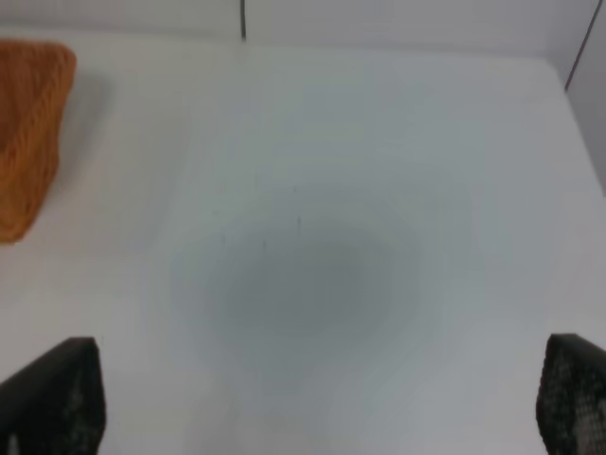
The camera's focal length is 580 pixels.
* **pixel (x=383, y=206) distance from lens:** 51.8 cm.
* **spatial distance pixel (x=445, y=209) to pixel (x=118, y=49):** 41.9 cm.
* **z offset pixel (x=573, y=84) from pixel (x=336, y=157):** 15.0 cm.
* **range pixel (x=336, y=157) to pixel (x=573, y=84):** 34.8 cm.
* **est. distance pixel (x=399, y=125) to pixel (x=326, y=376):** 28.9 cm.
